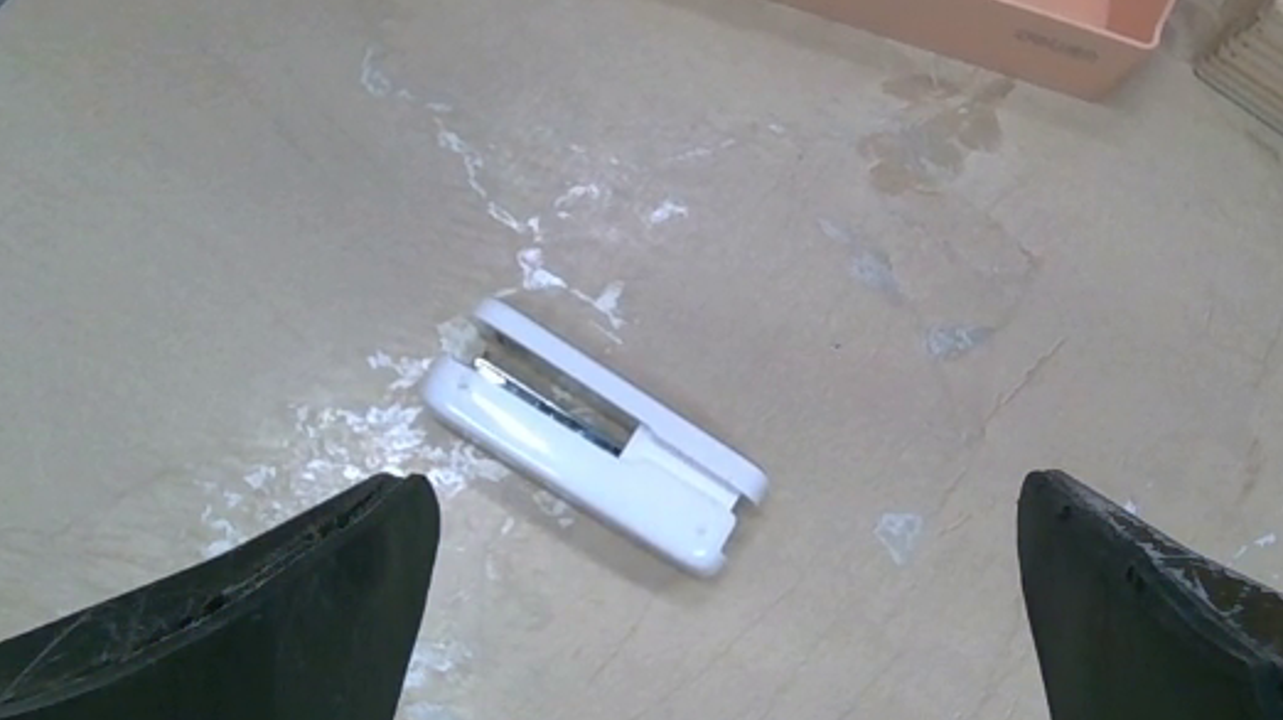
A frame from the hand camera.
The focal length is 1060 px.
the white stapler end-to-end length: 92 mm
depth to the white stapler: 312 mm
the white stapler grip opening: 37 mm
